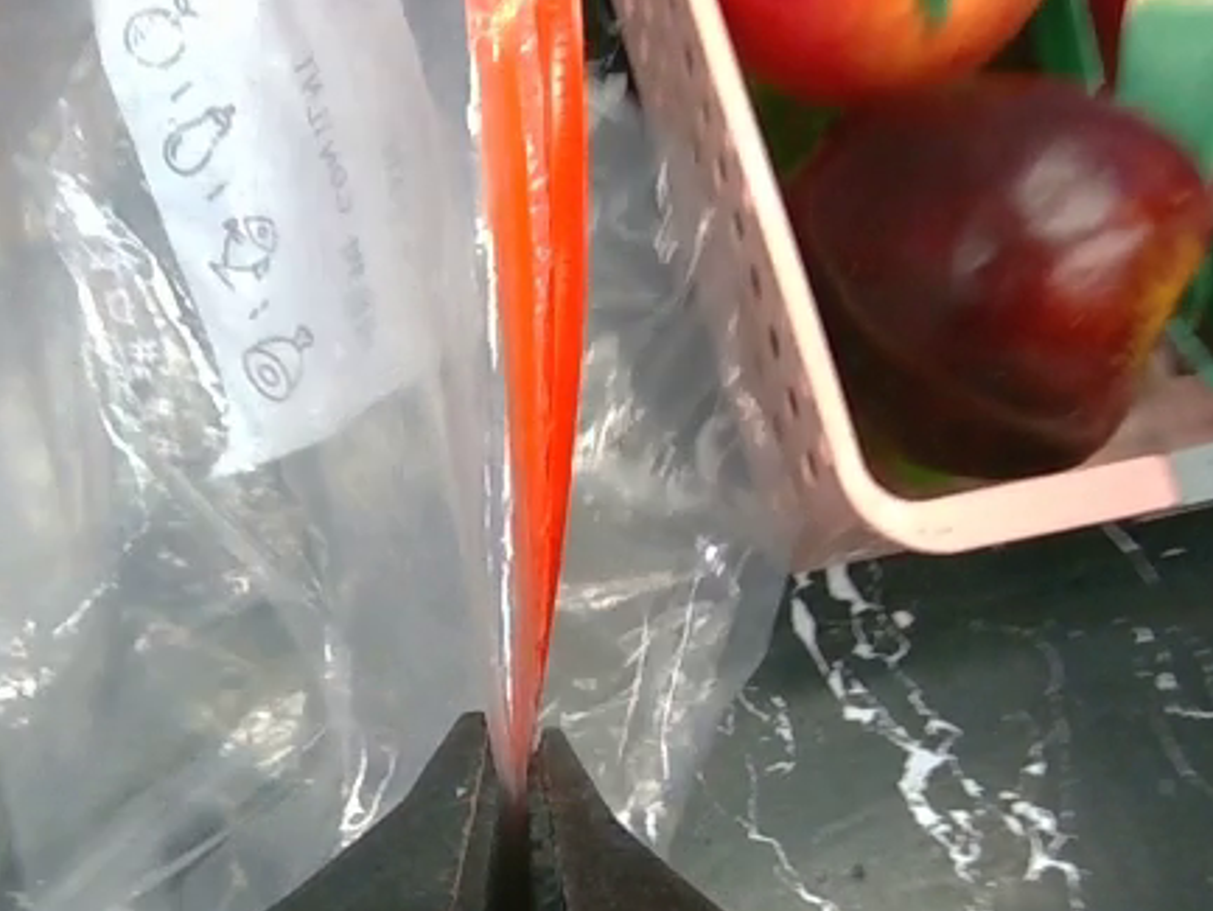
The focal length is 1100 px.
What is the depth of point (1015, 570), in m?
0.296
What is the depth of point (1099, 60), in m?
0.259
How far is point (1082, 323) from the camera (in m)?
0.193
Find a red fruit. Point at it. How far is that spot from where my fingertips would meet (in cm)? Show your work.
Where the fingertips would meet: at (515, 747), depth ≈ 14.9 cm
Red fruit: at (844, 12), depth ≈ 21.6 cm
Ahead = object depth − fingertip depth = 21.6 − 14.9 = 6.7 cm
Right of the fingertips ≈ 6.4 cm
Down from the fingertips ≈ -13.7 cm
Straight-line distance = √(ahead² + right² + down²) = √(6.7² + 6.4² + (-13.7)²) = 16.5 cm
